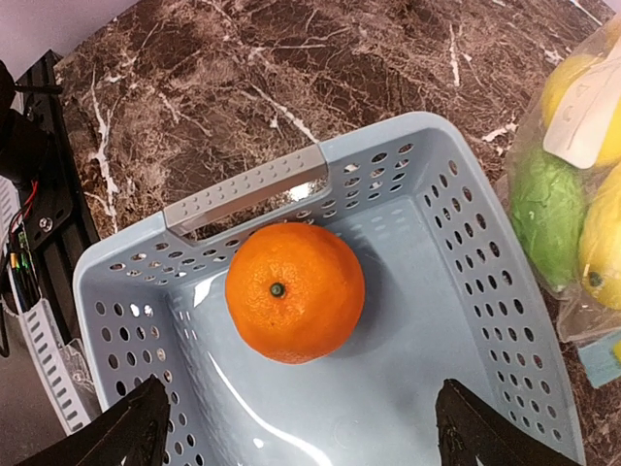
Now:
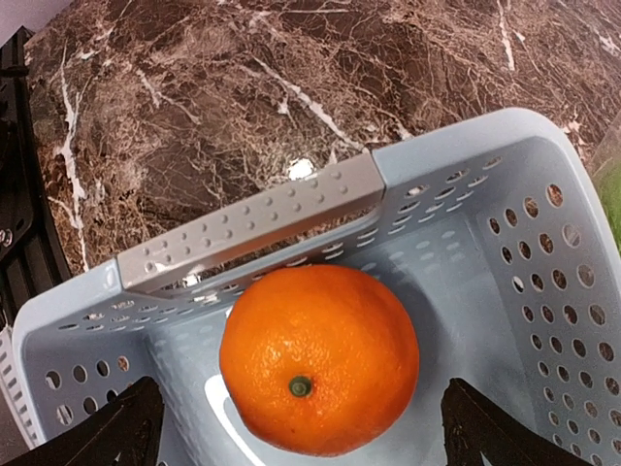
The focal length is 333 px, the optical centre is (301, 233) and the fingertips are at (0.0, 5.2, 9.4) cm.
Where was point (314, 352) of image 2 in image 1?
[286, 266]
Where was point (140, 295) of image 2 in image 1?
[174, 237]
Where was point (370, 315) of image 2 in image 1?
[324, 247]
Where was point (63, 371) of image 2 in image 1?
[107, 304]
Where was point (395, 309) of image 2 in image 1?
[345, 250]
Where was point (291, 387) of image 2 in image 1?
[271, 289]
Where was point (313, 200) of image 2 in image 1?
[284, 170]
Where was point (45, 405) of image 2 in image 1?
[94, 324]
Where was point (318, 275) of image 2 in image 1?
[292, 225]
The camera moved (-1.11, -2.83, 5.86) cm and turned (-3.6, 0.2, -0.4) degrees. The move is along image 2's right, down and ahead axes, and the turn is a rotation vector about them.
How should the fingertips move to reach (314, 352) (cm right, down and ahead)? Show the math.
In image 1: (286, 266)
Lens distortion: small
Corrected for the turn = (286, 266) rotated by (3.6, -0.2, 0.4) degrees = (285, 245)
Disparity in y = 245 − 352 = -107 px
Pixels from centre = 245 − 233 = 12 px
Depth = (focal length × move down − pixels from centre × move ahead) / disparity = (333 × (-2.83) − 12 × 5.86) / (-107) = (-942.39 − 70.32) / (-107) = -1012.71 / (-107) = 9.5 cm
Right of the camera = (x − centre x) × depth / focal length = (314 − 301) × 9.5 / 333 = 0.4 cm
Down from the camera = (y − centre y) × depth / focal length = (352 − 233) × 9.5 / 333 = 3.4 cm
From the fingertips = (right, down, depth) − fingertips = (0.4, 3.4, 9.5) − (0.0, 5.2, 9.4) = (0.4, -1.8, 0.1) cm
If I closed now, would that point be between the fingertips? maybe
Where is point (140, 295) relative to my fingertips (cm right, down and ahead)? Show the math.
In image 1: (174, 237)
Lens distortion: too large to triangulate
Depth by eye ≈ 9.7 cm
Right of the camera ≈ -5.2 cm
Down from the camera ≈ 2.0 cm
From the fingertips = (right, down, depth) − fingertips = (-5.2, 2.0, 9.7) − (0.0, 5.2, 9.4) = (-5.2, -3.2, 0.3) cm
If I closed now, would that point be between the fingertips? no
